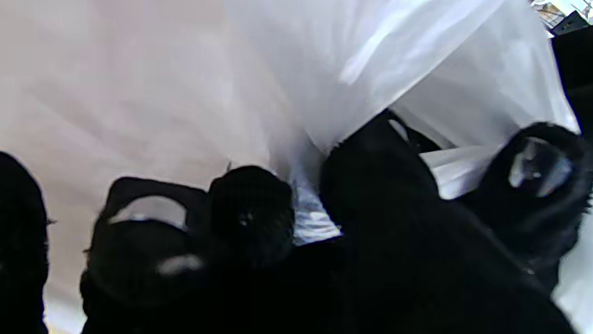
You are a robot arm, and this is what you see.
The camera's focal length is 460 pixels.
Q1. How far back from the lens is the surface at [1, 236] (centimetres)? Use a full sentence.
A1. The camera is separated from the surface at [1, 236] by 7.9 cm.

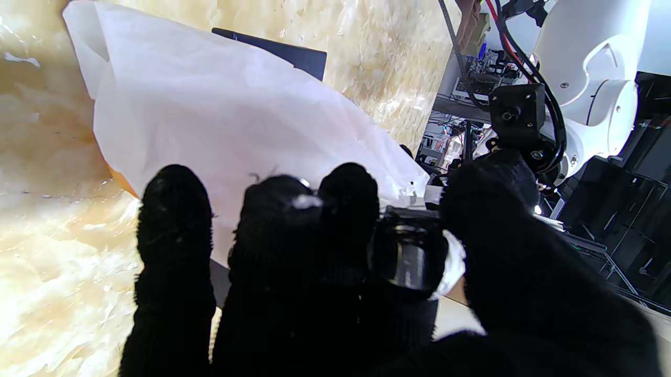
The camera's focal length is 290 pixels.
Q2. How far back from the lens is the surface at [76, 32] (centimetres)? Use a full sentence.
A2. The camera is separated from the surface at [76, 32] by 14.8 cm.

